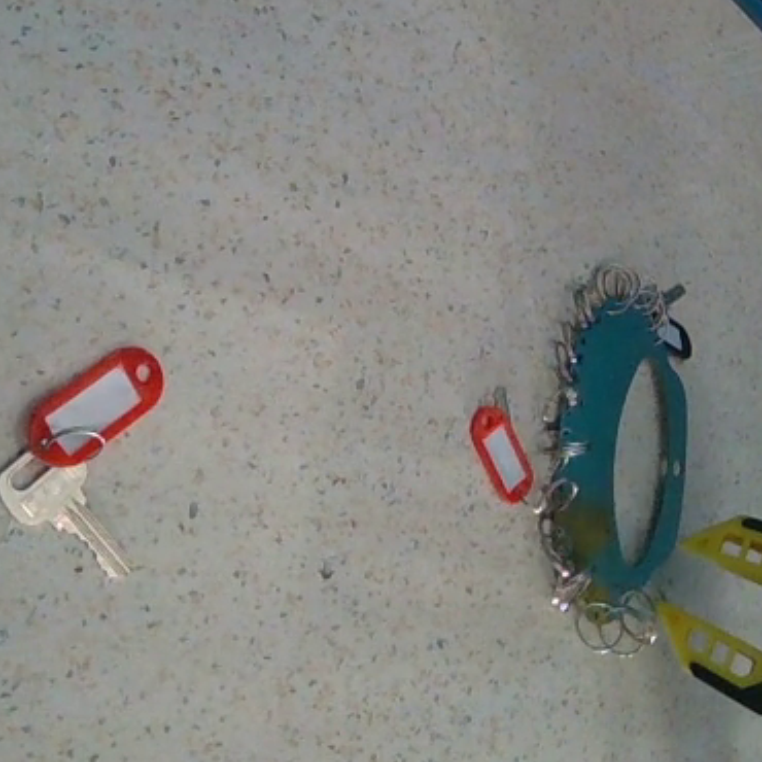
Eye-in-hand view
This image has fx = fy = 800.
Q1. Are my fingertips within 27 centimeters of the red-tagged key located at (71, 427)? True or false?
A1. true

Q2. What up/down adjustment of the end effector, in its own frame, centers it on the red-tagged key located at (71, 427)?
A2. 7.9 centimeters down

